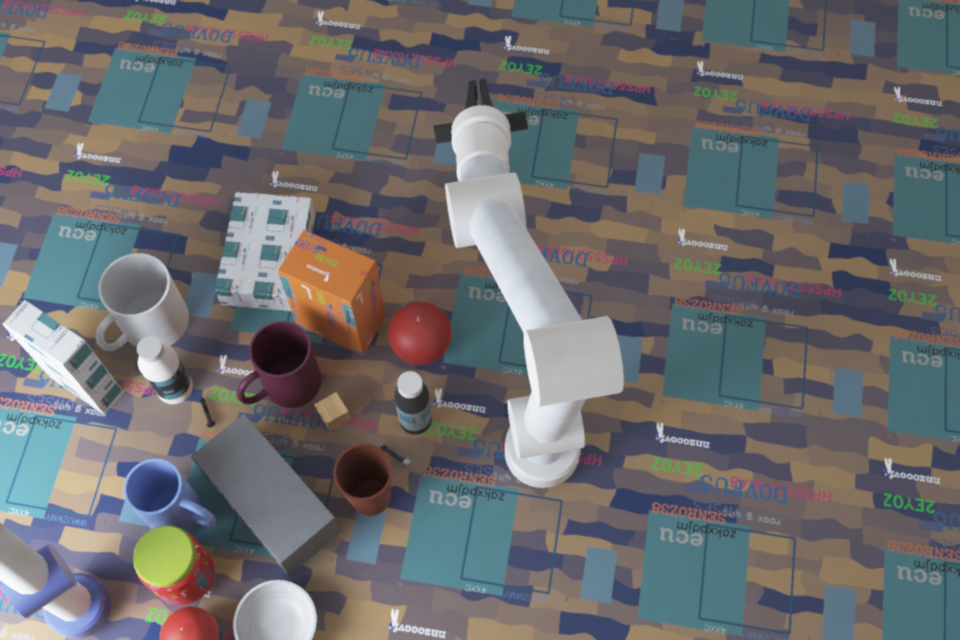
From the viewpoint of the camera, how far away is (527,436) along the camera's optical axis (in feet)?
4.55

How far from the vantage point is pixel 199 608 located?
1.40 metres

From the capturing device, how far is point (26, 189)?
1.70m

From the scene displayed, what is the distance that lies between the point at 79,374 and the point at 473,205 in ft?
1.77

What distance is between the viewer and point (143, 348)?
4.751 ft

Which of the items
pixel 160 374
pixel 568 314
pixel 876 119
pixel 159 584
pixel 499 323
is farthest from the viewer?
pixel 876 119

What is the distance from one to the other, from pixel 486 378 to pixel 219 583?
427mm

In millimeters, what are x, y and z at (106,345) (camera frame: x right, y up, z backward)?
(-485, -33, -1535)

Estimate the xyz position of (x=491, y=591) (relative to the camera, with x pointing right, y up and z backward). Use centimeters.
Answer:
(1.4, -33.3, -145.0)

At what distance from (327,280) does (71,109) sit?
58.1 centimetres

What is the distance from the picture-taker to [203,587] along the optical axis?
142.6cm

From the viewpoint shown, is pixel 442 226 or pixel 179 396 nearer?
pixel 179 396

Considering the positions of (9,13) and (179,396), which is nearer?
(179,396)

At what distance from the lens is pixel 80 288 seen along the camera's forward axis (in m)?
1.63

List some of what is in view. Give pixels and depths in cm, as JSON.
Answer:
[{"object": "box", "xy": [64, 356], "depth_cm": 140.2}]

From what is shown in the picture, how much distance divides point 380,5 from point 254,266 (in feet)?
1.65

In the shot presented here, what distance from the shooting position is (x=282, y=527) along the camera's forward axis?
1.42 m

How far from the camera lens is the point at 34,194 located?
169.4cm
